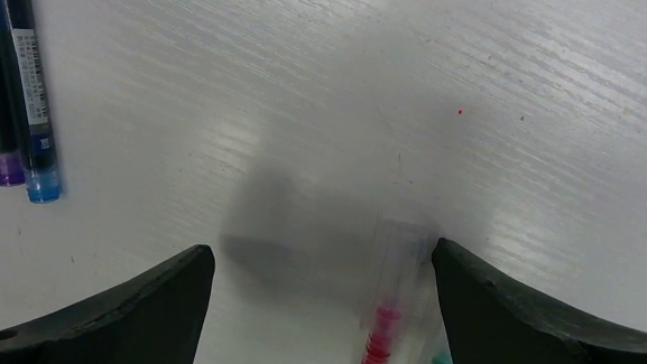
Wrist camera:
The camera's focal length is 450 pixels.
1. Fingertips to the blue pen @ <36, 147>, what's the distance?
10.2 cm.
